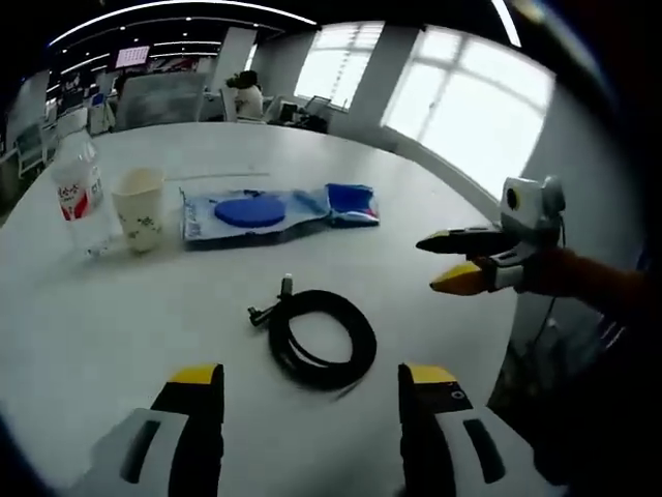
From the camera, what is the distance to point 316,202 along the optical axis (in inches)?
14.28

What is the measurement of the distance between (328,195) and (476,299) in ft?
1.16

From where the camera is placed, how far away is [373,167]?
2.266 ft

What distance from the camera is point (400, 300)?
0.29 metres

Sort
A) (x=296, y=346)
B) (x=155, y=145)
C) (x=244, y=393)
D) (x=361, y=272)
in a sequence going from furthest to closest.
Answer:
(x=155, y=145) → (x=361, y=272) → (x=296, y=346) → (x=244, y=393)

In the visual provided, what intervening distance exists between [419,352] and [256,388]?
19.1cm

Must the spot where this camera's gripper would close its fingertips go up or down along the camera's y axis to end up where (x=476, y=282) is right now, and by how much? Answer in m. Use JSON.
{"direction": "up", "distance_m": 0.032}

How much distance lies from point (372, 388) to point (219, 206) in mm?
307

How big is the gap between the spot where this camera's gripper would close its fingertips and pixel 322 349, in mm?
91

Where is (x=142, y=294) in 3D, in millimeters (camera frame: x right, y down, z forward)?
(-200, 36, 179)

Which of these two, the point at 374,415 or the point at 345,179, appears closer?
the point at 374,415

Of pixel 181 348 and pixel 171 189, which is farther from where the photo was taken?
pixel 171 189

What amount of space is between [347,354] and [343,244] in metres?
0.17

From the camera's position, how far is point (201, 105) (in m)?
0.73

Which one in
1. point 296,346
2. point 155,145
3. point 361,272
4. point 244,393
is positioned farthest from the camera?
point 155,145

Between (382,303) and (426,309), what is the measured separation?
3.09 inches

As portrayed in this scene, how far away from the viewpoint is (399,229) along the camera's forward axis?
1.399 ft

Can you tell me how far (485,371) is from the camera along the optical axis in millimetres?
236

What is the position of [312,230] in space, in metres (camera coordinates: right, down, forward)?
(-0.016, -0.048, 0.336)

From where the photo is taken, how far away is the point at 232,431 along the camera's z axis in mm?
128

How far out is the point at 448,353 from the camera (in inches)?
9.63

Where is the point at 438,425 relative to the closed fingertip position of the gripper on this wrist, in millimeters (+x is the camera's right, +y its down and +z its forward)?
(42, 6, -72)

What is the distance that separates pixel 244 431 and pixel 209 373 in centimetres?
9.7

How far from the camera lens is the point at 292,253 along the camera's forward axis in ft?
0.95

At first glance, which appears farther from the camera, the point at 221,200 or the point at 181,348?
the point at 221,200

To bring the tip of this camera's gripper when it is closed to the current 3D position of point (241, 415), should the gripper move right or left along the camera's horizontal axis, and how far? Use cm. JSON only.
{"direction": "left", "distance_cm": 6.6}

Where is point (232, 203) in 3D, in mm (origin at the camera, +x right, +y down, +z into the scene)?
(-137, -87, 302)
